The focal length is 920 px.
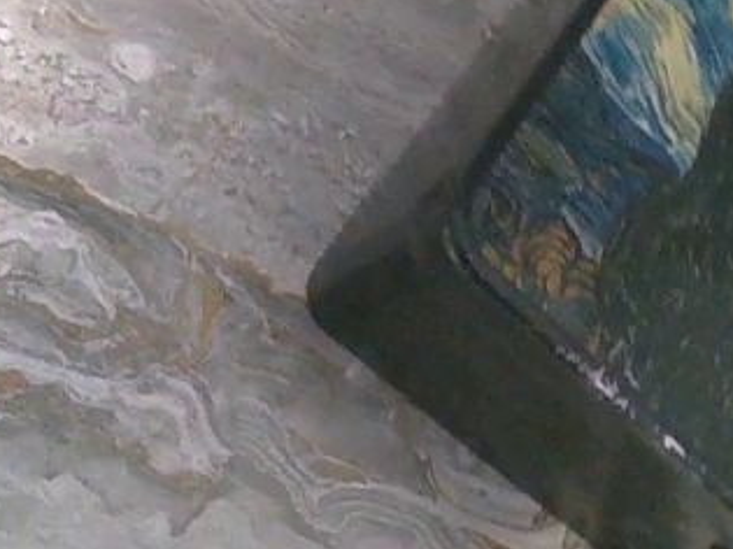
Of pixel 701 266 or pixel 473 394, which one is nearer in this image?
pixel 701 266

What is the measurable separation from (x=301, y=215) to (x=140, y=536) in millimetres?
89

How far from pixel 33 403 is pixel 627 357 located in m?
0.132

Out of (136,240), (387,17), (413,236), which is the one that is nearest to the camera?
(413,236)

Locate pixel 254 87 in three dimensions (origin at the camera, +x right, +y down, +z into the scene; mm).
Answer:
(-29, -49, 246)

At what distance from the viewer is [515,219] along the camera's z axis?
0.167 meters

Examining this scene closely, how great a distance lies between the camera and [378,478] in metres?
0.240

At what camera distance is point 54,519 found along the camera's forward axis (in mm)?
208

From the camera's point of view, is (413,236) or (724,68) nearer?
(413,236)

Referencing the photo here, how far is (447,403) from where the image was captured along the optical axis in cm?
22.8

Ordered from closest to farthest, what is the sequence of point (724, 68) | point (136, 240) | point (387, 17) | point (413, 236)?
point (413, 236), point (724, 68), point (136, 240), point (387, 17)

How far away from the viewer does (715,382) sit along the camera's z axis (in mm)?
180

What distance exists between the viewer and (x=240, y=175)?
0.787ft

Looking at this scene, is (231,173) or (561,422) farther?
(231,173)

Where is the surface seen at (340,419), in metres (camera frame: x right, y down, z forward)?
(-0.006, 0.038, 0.239)

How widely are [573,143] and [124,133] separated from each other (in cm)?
11.3

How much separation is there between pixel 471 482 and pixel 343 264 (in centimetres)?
8.0

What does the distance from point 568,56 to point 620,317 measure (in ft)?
0.170

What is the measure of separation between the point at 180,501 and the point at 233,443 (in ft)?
0.061

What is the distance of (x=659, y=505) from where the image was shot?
7.81 inches

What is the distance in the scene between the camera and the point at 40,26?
0.743 ft

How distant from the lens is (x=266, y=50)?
249mm

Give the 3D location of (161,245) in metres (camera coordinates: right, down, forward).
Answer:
(-0.050, -0.007, 0.229)
